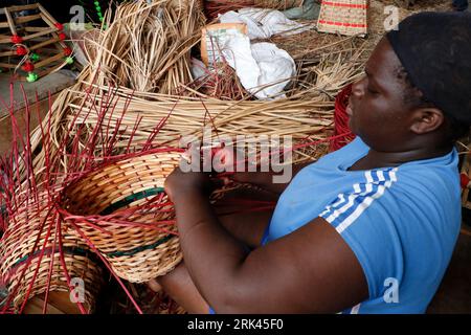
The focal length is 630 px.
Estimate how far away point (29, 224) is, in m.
1.601
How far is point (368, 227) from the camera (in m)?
1.270
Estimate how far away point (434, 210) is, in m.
1.323
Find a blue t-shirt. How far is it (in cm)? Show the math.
Pixel: (382, 221)
Opposite edges: (296, 175), (449, 259)
Size in pixels = sqrt((449 - 296)**2 + (259 - 175)**2) = 175 px
Physical size ~ 37.1 cm
Distance = focal length * physical size / size in pixels = 630 * 37.1 / 175 = 133.6 cm
